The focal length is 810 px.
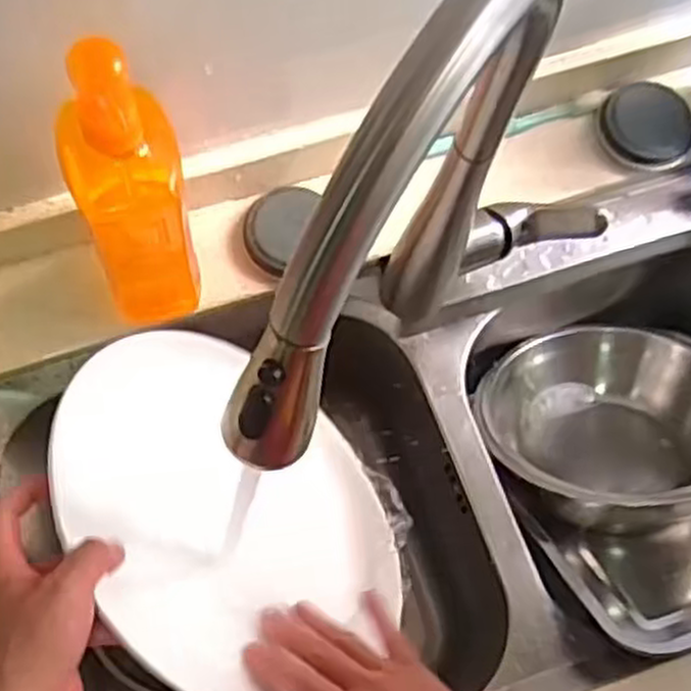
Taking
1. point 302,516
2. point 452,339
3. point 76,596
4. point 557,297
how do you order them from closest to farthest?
point 76,596
point 302,516
point 452,339
point 557,297

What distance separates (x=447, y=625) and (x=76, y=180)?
0.528 m

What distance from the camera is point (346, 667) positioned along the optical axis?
0.512m

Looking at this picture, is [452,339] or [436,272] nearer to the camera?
[436,272]

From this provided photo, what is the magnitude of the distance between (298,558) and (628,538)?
0.354 meters

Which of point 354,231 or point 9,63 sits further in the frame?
point 9,63

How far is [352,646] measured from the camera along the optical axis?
0.533 m

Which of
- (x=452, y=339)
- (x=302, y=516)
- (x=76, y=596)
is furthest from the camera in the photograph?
(x=452, y=339)

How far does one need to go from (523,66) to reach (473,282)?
0.955 ft

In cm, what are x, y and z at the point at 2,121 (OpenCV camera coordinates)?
(-27.5, -17.4, 67.7)

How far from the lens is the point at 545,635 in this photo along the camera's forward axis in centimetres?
65.3

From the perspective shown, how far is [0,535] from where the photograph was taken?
1.451 ft

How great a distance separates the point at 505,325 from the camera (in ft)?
2.874

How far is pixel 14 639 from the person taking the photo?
0.387 m

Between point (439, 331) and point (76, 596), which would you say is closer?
point (76, 596)

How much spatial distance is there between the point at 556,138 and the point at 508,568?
388 mm

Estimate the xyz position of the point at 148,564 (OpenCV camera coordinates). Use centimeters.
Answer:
(-13.1, 14.5, 51.6)

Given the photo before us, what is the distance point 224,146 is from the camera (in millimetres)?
667

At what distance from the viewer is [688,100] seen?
80.3 cm

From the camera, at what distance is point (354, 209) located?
1.083 feet

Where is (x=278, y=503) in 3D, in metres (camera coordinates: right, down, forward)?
(-0.055, 0.131, 0.653)

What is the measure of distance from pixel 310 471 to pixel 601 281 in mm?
396

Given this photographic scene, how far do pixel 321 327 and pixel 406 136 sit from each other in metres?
0.086
